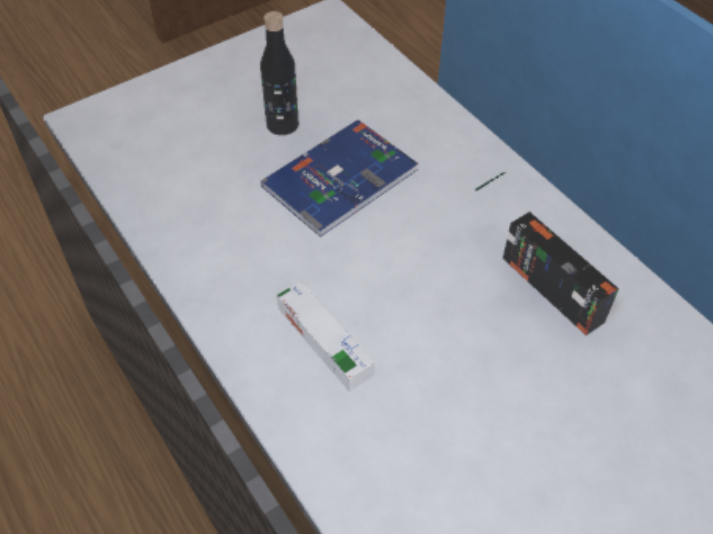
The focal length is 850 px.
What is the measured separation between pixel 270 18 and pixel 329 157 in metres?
0.255

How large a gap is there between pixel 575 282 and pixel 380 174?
39.8 cm

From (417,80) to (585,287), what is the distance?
60.2cm

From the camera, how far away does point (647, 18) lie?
155.0cm

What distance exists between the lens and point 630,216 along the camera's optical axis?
1833mm

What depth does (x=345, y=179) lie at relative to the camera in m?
1.449

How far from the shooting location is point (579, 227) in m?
1.404

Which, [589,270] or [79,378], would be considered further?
[79,378]

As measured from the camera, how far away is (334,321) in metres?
1.241

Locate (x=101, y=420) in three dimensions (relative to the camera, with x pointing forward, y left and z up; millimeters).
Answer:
(1870, 569, -342)

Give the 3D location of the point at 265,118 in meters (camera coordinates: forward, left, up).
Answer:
(1.539, 0.165, 0.270)

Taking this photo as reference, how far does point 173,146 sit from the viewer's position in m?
1.521

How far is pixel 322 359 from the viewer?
124.1cm

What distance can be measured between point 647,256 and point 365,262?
77.7 centimetres

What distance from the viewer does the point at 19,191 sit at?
2.300 m

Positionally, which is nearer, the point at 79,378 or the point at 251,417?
the point at 251,417

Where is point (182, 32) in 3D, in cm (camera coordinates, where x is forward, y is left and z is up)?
(271.3, 55.7, 75.3)

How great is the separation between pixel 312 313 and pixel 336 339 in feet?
0.184

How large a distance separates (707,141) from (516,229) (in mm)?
508

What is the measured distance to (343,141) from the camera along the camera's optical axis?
59.29 inches
